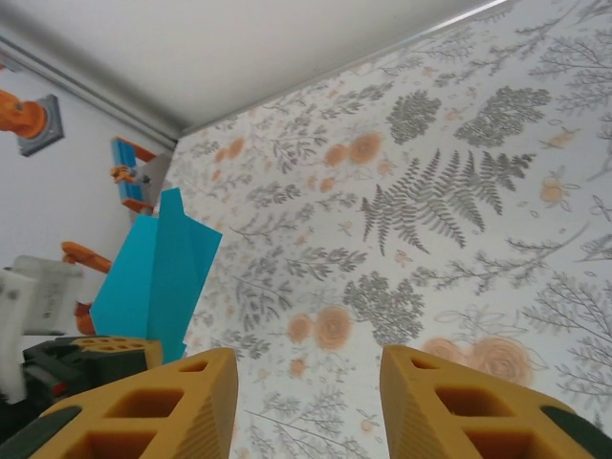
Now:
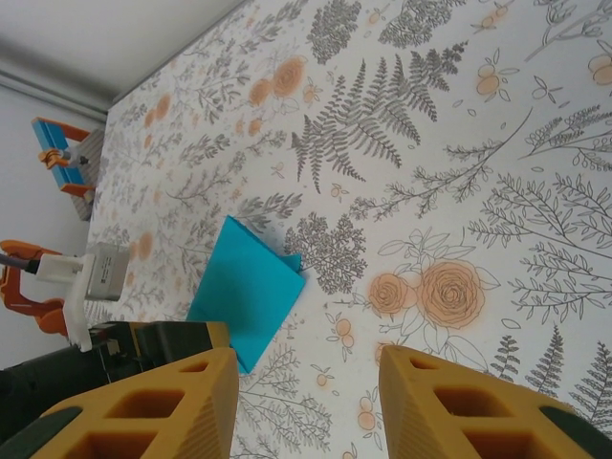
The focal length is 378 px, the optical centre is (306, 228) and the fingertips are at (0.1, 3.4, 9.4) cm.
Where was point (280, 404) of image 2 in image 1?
[321, 442]
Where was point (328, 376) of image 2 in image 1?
[373, 422]
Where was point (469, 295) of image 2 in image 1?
[518, 371]
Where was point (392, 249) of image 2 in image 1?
[449, 318]
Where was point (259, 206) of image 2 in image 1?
[323, 256]
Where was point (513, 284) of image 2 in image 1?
[560, 369]
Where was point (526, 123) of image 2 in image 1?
[583, 233]
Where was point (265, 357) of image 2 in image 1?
[311, 394]
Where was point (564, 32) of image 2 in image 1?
out of view
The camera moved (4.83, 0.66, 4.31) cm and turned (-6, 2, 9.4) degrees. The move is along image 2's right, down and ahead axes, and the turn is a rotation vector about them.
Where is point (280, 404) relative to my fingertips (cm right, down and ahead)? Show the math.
Match in image 1: (321, 442)
Lens distortion: small
With the camera's turn undone = (321, 442) rotated by (6, -2, -9.4) degrees = (337, 388)
Shift in x = 337 - 280 = 57 px
Pixels from centre = 337 - 306 = 31 px
Depth = (focal length × move right - pixels from centre × move ahead) / shift = (378 × 4.83 - 31 × 4.31) / 57 = (1825.74 - 133.61) / 57 = 1692.13 / 57 = 29.7 cm
Right of the camera = (x - centre x) × depth / focal length = (280 - 306) × 29.7 / 378 = -2.0 cm
Down from the camera = (y - centre y) × depth / focal length = (404 - 228) × 29.7 / 378 = 13.8 cm
Offset = (right, down, depth) - fingertips = (-2.0, 13.8, 29.7) - (0.1, 3.4, 9.4) = (-2.1, 10.4, 20.3) cm
Between the fingers? no
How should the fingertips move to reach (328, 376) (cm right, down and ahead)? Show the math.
Match in image 1: (373, 422)
Lens distortion: small
With the camera's turn undone = (373, 422) rotated by (6, -2, -9.4) degrees = (383, 362)
Shift in x = 383 - 328 = 55 px
Pixels from centre = 383 - 306 = 77 px
Depth = (focal length × move right - pixels from centre × move ahead) / shift = (378 × 4.83 - 77 × 4.31) / 55 = (1825.74 - 331.87) / 55 = 1493.87 / 55 = 27.2 cm
Right of the camera = (x - centre x) × depth / focal length = (328 - 306) × 27.2 / 378 = 1.6 cm
Down from the camera = (y - centre y) × depth / focal length = (376 - 228) × 27.2 / 378 = 10.6 cm
Offset = (right, down, depth) - fingertips = (1.6, 10.6, 27.2) - (0.1, 3.4, 9.4) = (1.5, 7.2, 17.8) cm
Between the fingers? no
